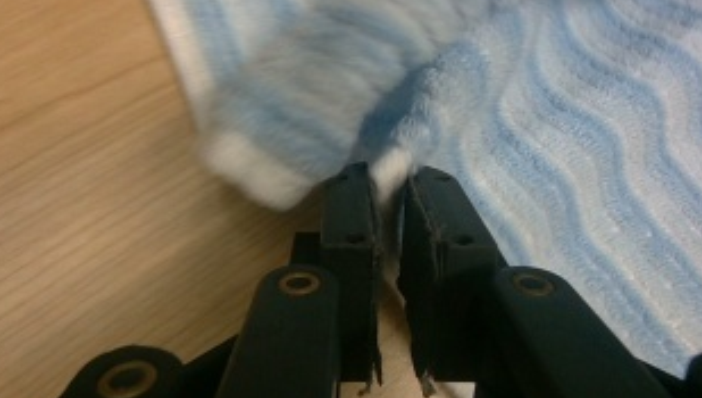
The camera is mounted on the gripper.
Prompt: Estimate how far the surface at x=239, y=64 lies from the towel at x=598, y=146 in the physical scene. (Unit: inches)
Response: 3.8

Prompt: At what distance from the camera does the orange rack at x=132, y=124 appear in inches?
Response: Orange rack not visible.

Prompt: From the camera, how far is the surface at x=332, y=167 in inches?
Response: 4.2

